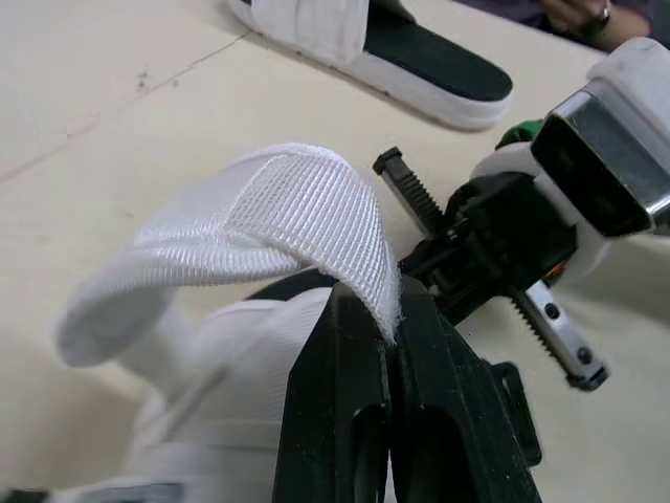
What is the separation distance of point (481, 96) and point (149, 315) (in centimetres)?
29.2

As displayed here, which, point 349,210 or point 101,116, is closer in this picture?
point 349,210

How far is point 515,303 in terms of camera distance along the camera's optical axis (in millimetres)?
160

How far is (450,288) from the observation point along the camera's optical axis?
16.1cm

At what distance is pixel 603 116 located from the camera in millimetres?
108

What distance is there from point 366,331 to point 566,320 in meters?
0.12

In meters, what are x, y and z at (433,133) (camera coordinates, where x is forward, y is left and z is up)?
(0.310, -0.073, 0.090)

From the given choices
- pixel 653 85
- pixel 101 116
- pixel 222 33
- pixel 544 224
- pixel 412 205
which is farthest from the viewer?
pixel 222 33

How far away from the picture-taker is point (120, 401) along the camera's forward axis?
154 millimetres

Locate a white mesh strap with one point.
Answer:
[284,193]

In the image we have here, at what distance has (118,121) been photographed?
25.6 cm

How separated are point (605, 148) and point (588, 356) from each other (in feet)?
0.27

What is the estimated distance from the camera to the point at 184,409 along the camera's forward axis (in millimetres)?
107

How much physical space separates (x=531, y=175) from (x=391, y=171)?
0.198ft

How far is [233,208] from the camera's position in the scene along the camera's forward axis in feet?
0.24

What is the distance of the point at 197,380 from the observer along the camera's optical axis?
11.2 centimetres

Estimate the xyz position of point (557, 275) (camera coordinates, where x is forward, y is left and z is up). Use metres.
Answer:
(0.163, -0.088, -0.009)

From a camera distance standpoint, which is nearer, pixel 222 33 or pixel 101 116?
pixel 101 116
